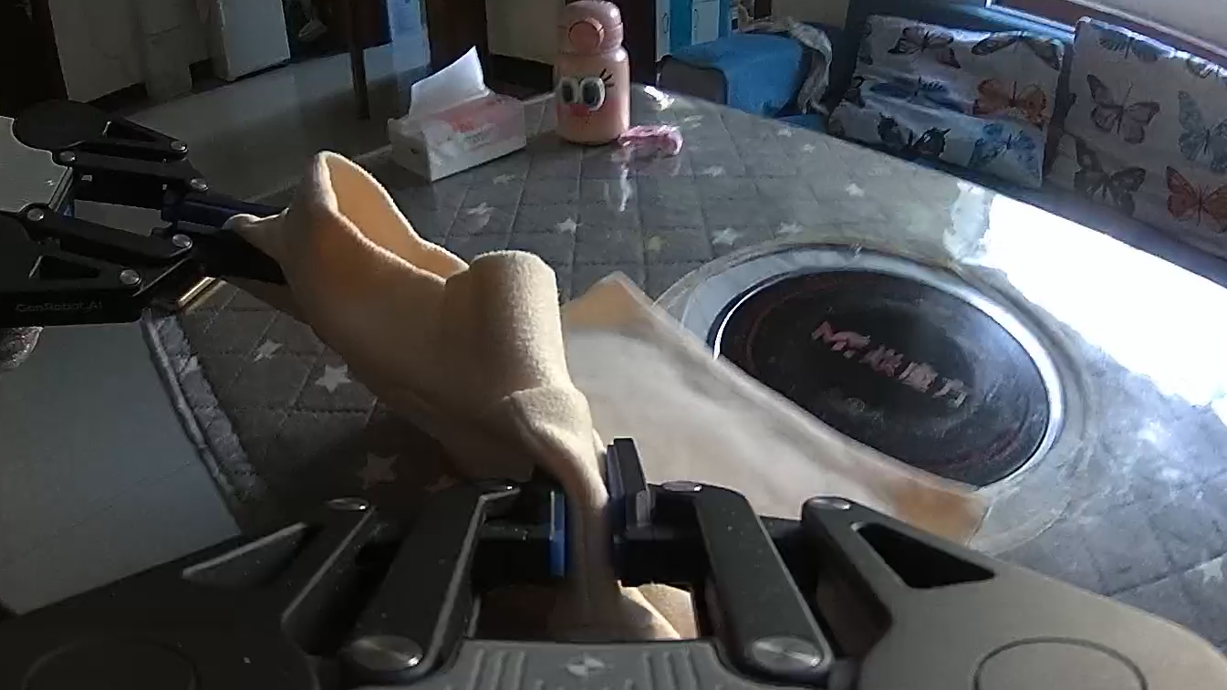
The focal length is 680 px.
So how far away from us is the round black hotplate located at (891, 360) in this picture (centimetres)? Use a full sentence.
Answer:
The z-distance from the camera to the round black hotplate located at (891, 360) is 41.1 centimetres.
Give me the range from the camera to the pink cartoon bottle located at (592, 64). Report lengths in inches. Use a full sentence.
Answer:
The pink cartoon bottle located at (592, 64) sits 27.1 inches from the camera.
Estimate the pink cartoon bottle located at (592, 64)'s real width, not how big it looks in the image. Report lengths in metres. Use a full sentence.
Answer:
The span of the pink cartoon bottle located at (592, 64) from edge to edge is 0.077 metres.
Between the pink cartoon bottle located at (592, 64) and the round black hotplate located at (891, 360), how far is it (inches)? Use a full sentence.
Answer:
Taking depth into account, the round black hotplate located at (891, 360) and the pink cartoon bottle located at (592, 64) are 17.4 inches apart.
